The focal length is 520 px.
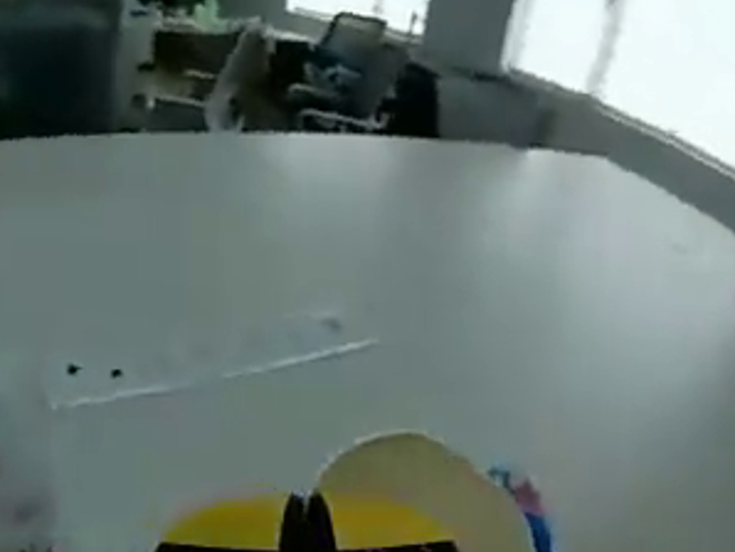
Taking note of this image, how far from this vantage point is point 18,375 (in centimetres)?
32.3

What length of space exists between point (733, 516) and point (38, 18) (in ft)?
4.07

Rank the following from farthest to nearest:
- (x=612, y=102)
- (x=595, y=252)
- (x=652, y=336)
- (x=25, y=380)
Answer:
1. (x=612, y=102)
2. (x=595, y=252)
3. (x=652, y=336)
4. (x=25, y=380)

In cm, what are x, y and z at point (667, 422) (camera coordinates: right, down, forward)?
(28.7, 14.2, 42.7)

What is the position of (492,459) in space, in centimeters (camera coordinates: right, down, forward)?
(9.2, 13.5, 36.1)

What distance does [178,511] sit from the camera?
27.6 centimetres

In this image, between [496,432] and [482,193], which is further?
[482,193]

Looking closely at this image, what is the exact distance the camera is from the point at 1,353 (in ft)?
1.10

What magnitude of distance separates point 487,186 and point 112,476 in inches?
28.50

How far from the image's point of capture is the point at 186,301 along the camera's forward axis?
443 millimetres

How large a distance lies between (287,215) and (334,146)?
0.29m

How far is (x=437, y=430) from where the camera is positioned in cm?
37.9

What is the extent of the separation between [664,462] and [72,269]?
22.42 inches

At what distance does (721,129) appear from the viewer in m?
1.67

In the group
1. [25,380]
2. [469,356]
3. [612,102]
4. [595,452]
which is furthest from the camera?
[612,102]

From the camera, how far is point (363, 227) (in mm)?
629

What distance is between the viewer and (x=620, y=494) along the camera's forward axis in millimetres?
349

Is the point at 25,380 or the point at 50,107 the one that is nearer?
the point at 25,380

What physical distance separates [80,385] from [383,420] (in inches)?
8.86

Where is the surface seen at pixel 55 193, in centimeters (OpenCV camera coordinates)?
(-38.3, -9.8, 55.6)

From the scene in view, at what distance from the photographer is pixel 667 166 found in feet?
6.09

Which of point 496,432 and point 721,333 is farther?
point 721,333

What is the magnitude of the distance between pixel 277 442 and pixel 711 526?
1.170ft
